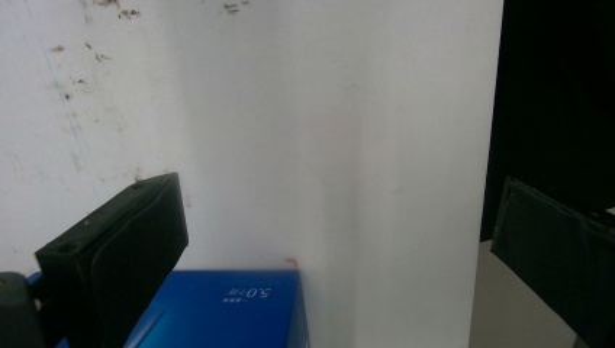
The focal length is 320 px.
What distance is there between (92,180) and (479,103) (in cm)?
29.0

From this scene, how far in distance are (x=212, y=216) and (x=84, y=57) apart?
14.2 cm

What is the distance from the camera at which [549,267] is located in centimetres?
7.4

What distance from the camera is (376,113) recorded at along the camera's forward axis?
0.21m

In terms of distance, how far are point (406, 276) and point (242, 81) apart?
0.20 m

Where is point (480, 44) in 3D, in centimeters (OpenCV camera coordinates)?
(10.7, -8.0, 19.3)

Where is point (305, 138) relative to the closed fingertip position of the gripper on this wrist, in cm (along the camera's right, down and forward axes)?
(-1.1, -3.3, 10.8)

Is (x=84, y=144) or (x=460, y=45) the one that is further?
(x=84, y=144)

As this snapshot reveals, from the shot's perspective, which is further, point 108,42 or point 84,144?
point 84,144

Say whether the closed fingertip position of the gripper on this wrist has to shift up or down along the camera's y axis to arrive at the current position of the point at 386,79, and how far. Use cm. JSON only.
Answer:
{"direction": "up", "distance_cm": 6.9}

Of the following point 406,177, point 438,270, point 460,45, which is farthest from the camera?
point 438,270

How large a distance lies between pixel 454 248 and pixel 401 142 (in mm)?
96

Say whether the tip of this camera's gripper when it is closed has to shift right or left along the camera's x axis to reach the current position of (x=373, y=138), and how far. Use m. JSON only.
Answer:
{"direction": "right", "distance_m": 0.036}

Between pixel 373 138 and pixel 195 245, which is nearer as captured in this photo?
pixel 373 138

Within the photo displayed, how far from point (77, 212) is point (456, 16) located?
1.034 feet

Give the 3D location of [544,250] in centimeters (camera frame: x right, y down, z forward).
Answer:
(5.6, 1.8, 7.4)

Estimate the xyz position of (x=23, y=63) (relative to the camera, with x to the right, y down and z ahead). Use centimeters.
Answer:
(-19.9, -7.8, 21.9)

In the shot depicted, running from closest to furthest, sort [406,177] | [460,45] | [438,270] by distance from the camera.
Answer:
[460,45] < [406,177] < [438,270]

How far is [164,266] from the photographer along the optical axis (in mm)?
81

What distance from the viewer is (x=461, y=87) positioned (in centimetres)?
20.2

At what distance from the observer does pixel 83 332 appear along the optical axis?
58 mm

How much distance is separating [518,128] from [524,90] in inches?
1.43

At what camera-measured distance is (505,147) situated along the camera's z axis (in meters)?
0.32

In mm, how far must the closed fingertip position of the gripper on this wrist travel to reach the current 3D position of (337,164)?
114

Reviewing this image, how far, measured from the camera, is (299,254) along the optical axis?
254 mm

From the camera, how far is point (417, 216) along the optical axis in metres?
0.23

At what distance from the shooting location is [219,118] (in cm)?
22.1
